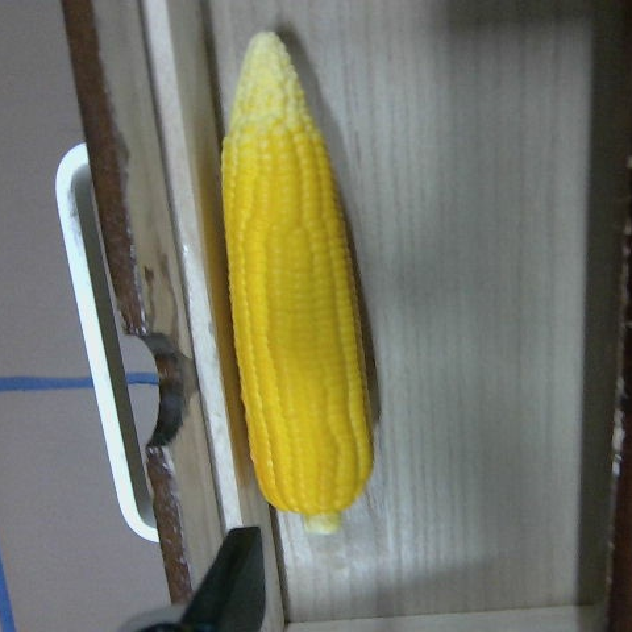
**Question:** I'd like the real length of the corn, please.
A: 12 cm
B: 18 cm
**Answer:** B

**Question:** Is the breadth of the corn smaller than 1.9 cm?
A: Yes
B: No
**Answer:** B

